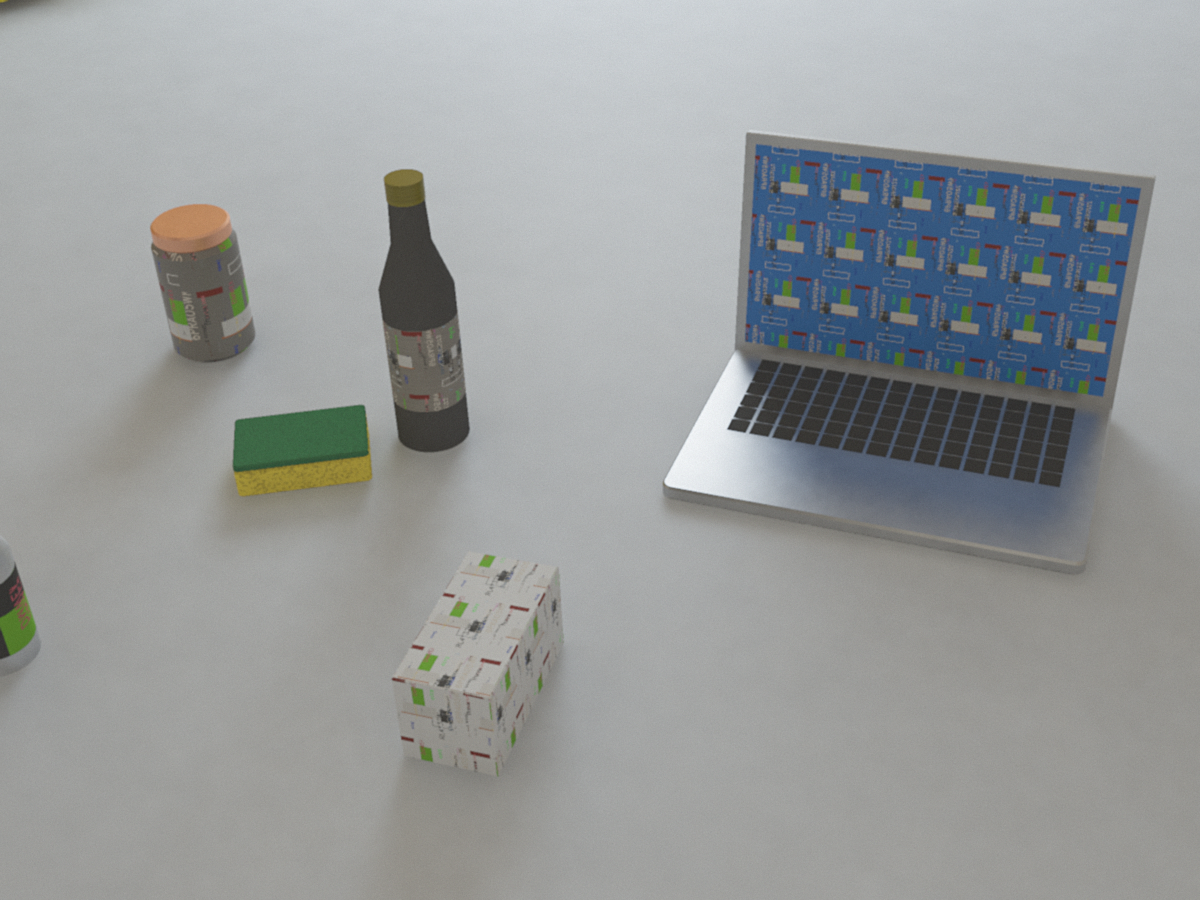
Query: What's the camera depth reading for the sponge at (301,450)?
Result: 121 cm
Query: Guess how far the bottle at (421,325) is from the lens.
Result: 119 cm
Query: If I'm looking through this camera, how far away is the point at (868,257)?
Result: 127 cm
